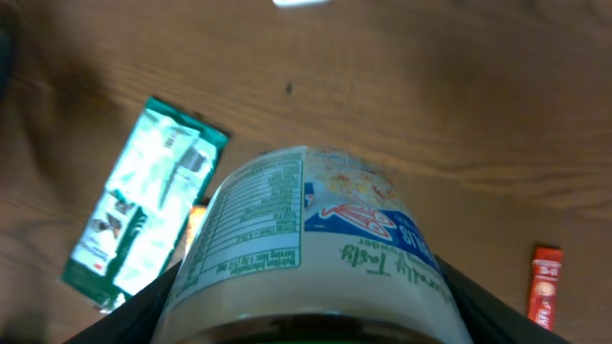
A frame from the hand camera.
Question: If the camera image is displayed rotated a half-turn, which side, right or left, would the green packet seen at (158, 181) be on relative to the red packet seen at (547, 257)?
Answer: Right

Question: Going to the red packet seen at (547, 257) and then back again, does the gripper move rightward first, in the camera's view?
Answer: Yes

